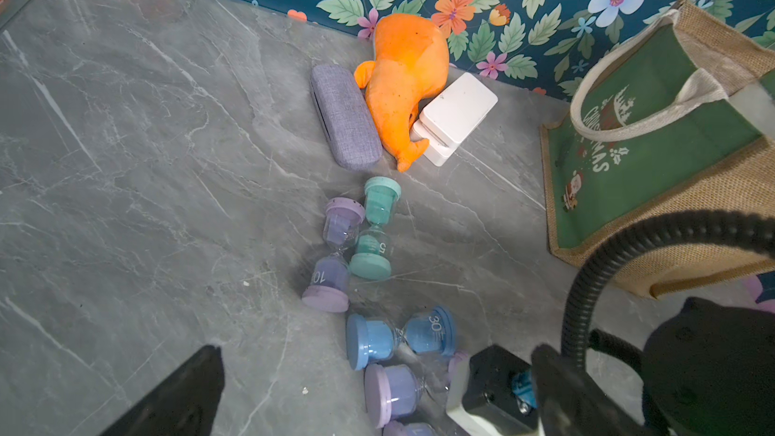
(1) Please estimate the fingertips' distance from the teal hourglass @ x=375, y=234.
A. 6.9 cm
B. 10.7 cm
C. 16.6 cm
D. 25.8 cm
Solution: D
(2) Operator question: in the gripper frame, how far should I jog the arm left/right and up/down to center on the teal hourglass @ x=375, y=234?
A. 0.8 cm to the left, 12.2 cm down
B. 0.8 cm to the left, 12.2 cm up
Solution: A
